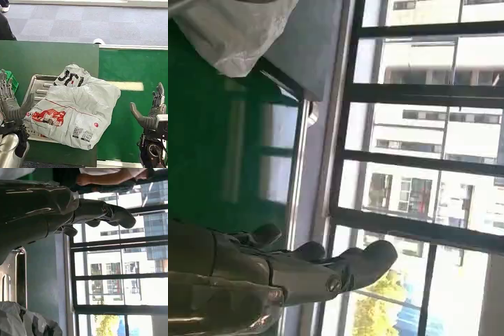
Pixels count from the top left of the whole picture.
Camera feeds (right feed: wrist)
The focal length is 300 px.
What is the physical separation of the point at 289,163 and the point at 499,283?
124.2 cm

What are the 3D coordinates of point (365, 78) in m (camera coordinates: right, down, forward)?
(0.171, -0.539, 1.849)

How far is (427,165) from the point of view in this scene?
5.668 ft

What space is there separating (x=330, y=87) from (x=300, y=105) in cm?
119.0

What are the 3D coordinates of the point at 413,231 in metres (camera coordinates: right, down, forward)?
(0.414, 0.340, 1.655)

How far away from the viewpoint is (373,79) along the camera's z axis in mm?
1855

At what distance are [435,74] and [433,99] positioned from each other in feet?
0.517

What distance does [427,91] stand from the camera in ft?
5.551

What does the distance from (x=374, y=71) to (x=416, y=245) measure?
3.430 feet

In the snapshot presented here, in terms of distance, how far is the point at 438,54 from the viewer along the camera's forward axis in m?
1.737

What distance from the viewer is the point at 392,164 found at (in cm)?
178.4

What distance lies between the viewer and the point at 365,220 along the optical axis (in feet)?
5.675

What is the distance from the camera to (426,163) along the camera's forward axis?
1728 mm

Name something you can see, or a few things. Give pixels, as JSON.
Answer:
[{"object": "belt", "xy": [206, 141]}, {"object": "parcel", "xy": [233, 31]}]

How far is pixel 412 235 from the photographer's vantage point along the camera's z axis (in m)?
1.655
